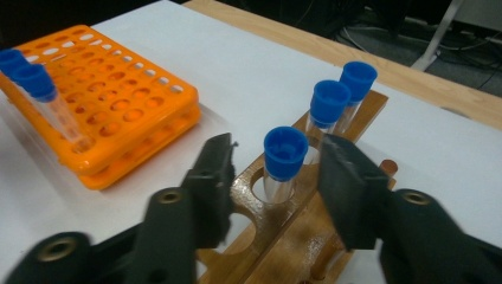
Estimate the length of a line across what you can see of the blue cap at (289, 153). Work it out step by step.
Physical span ~ 1.2 cm
Endpoints: (265, 153), (304, 153)
Apparent span = 304 - 265 = 39 px
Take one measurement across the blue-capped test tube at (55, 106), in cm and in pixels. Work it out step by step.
Physical span ~ 6.8 cm
Endpoints: (23, 67), (88, 148)
Apparent span = sqrt((88 - 23)**2 + (148 - 67)**2) = 104 px
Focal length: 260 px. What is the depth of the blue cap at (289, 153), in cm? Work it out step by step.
Depth = focal length * physical span / apparent span = 260 * 1.2 / 39 = 8.0 cm
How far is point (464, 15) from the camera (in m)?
1.243
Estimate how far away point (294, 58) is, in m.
0.368
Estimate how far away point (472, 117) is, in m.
0.305
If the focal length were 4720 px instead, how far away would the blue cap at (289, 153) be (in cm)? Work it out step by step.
Depth = focal length * physical span / apparent span = 4720 * 1.2 / 39 = 145.2 cm
